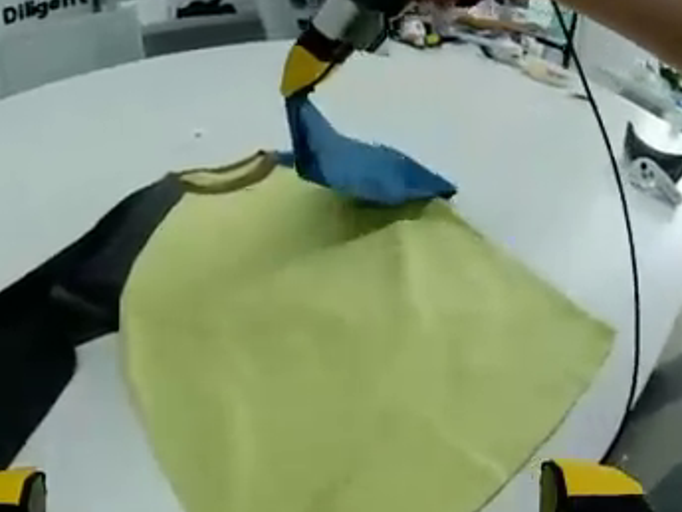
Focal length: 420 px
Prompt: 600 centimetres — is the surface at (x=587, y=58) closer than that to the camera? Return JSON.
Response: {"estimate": true}

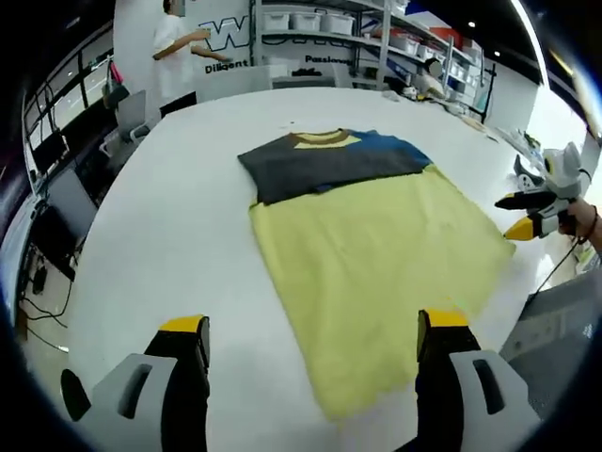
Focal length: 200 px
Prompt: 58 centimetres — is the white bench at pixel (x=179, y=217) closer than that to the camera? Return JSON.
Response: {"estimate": true}

